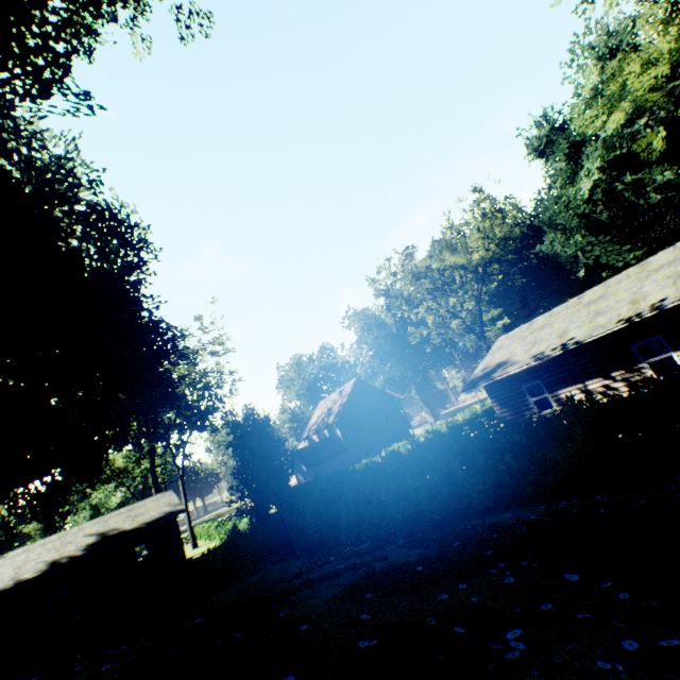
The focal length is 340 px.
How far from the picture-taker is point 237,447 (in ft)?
64.8

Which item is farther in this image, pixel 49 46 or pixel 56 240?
pixel 56 240

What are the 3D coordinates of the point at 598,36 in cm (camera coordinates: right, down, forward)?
(3091, -3625, 4062)

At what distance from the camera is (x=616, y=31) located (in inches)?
1567

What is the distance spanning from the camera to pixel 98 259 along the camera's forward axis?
17000mm

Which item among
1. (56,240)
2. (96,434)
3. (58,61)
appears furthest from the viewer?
(96,434)

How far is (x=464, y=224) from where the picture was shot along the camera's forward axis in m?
32.5

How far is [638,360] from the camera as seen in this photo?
1366 centimetres

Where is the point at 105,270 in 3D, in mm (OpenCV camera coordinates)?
(-12629, -3752, 18328)

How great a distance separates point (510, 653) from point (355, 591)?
2544mm

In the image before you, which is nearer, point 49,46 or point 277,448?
point 49,46

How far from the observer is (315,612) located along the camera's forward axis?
3242mm

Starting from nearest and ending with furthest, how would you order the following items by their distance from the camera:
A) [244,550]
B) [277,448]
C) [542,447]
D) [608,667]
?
[608,667] < [542,447] < [277,448] < [244,550]

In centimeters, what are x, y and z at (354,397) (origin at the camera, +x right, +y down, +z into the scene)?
(186, 750, 4406)

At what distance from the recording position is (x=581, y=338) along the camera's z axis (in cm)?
1412

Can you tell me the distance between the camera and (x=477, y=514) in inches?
370

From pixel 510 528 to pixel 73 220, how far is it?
23202mm

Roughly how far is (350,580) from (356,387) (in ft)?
133

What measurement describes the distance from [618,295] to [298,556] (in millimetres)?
20363

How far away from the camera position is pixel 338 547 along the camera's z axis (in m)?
16.7

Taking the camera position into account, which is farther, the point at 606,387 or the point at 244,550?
the point at 244,550

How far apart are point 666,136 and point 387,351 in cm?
5409

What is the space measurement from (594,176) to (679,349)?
4048 cm
